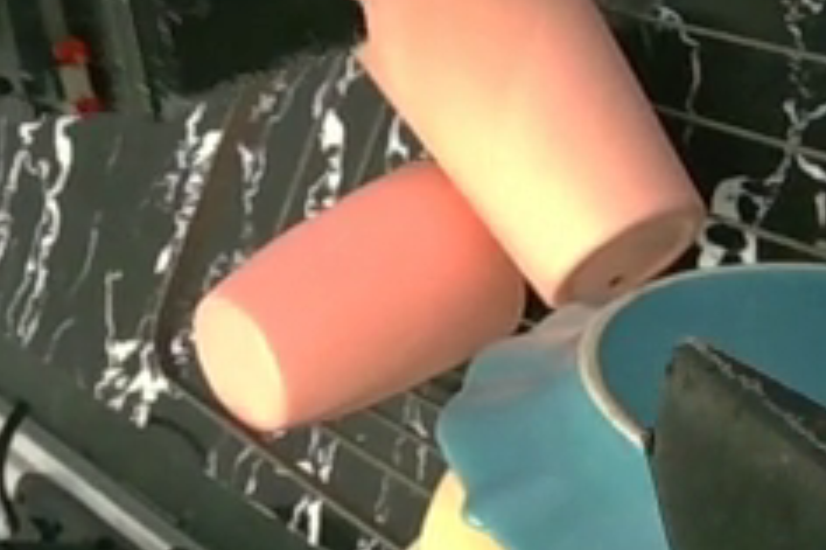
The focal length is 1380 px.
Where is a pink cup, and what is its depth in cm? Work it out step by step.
Pixel: (488, 47)
Opposite edges: (436, 156), (620, 55)
Apparent size = √((620 − 436)² + (156 − 55)²) = 210 px
Real size ≈ 7.0 cm
Depth = focal length × real size ÷ apparent size = 1380 × 7.0 ÷ 210 = 46.0 cm
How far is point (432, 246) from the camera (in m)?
0.49
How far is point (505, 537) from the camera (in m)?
0.30
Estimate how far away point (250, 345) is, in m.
0.47
